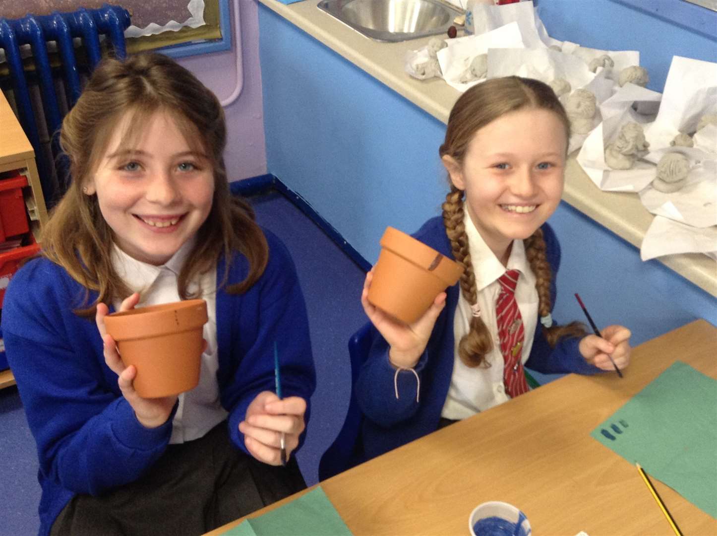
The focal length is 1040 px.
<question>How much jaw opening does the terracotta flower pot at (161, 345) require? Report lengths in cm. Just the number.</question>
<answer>12</answer>
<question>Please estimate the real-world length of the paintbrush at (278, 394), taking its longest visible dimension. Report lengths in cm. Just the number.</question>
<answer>17</answer>
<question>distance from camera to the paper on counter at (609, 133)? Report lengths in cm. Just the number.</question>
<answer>216</answer>
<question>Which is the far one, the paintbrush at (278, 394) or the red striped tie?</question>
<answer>red striped tie</answer>
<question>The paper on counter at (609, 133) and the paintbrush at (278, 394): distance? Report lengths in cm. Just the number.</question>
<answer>105</answer>
